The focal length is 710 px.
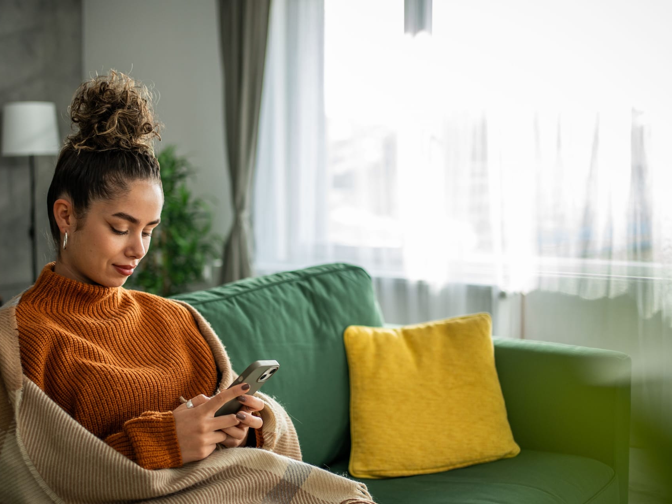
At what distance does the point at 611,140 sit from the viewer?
270cm

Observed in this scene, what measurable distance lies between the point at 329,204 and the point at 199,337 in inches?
77.0

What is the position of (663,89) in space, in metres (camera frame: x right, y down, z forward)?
(1.18, -0.59, 2.58)

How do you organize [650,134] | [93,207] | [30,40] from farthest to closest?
[30,40] > [650,134] > [93,207]

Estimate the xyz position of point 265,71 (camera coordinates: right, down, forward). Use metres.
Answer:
(-0.35, -0.91, 3.59)

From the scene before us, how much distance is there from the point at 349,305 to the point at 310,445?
45cm

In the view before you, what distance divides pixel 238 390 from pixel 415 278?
1.99m

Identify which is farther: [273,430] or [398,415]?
[398,415]

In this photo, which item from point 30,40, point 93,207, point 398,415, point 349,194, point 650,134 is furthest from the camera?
point 30,40

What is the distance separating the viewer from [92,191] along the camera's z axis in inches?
51.7

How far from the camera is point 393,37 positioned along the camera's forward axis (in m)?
3.19

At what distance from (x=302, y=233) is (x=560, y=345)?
1.66m

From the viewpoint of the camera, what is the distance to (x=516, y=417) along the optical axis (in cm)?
208

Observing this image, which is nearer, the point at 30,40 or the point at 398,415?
the point at 398,415

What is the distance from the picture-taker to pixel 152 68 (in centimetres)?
409

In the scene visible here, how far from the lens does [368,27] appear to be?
127 inches

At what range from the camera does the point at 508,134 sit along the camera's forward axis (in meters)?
2.91

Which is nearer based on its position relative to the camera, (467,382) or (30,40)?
(467,382)

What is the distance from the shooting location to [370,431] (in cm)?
192

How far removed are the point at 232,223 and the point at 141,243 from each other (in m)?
2.33

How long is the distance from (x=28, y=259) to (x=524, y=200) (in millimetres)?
2973

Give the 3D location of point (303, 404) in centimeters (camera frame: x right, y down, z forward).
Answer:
(-8, 40, 186)

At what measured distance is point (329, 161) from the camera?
341 cm
